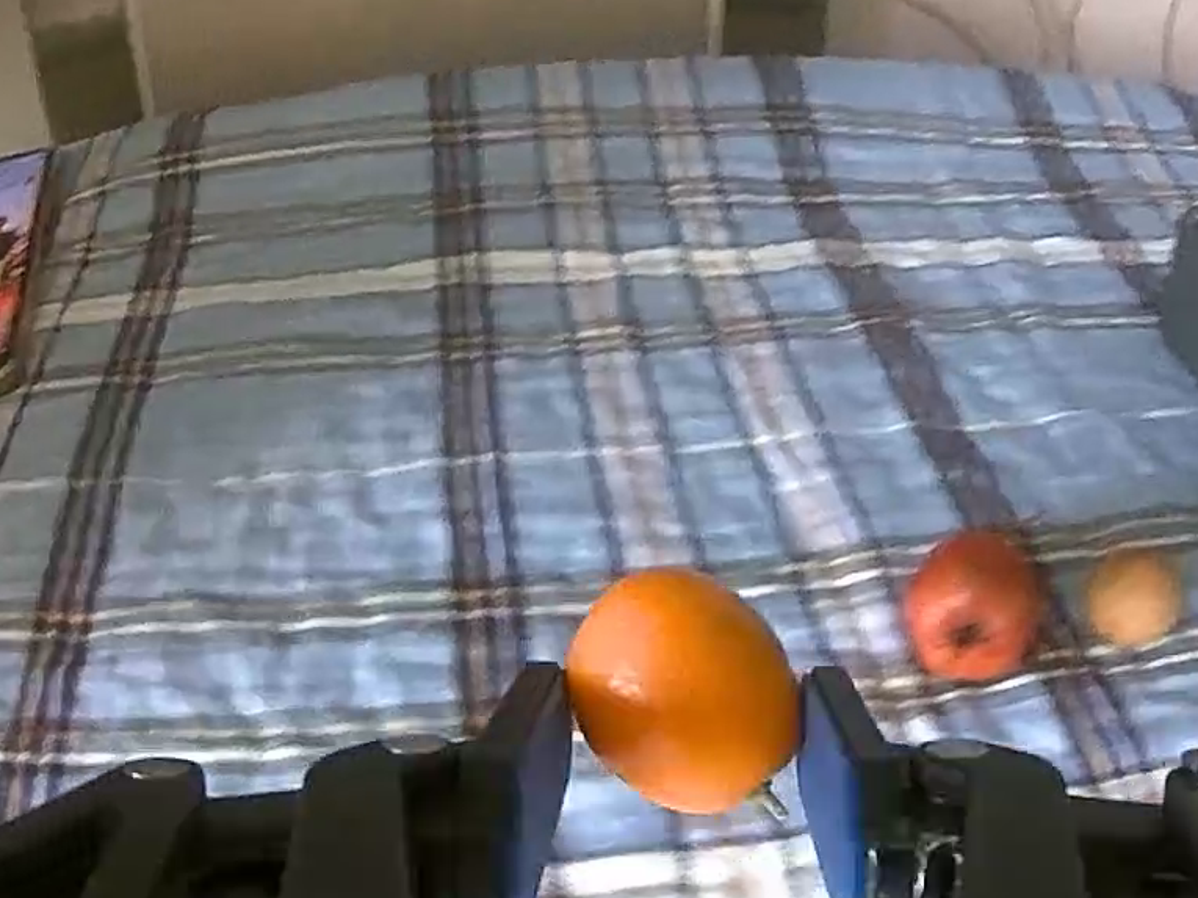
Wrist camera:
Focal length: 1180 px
The red apple near [971, 594] is fixed in place. Closer to the camera or farther from it: which way does the orange fruit near [675, 679] have to go to reach it?

farther

Quick check: is the orange fruit near [675, 679] too wide for fingers that open to 2 cm?

yes

Can you tell me if the red apple near [971, 594] is too wide for a gripper that opens to 7 cm?

no

Which way across the photo must the red apple near [971, 594] be dragged so that it reaches the plaid cloth near [389, 367]? Answer right or left.

left

Toward which side of the frame must the plaid cloth near [389, 367] be moved to get to the orange fruit near [675, 679]? Say left or right.

right

If the robot picked up the plaid cloth near [389, 367] and carried it to the orange fruit near [675, 679], would that object end up farther from the camera or closer to it than where it started?

closer

Vertical direction only, in the image: which way is the plaid cloth near [389, 367] from the red apple near [971, 594], up or down?

up

